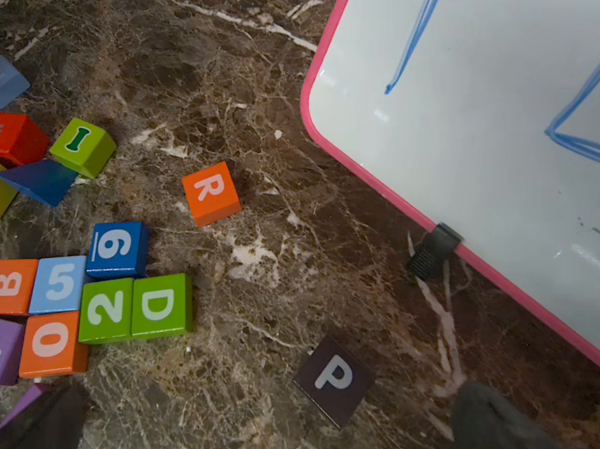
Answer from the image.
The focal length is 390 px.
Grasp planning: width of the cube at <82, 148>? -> 34 mm.
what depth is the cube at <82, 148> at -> 257 mm.
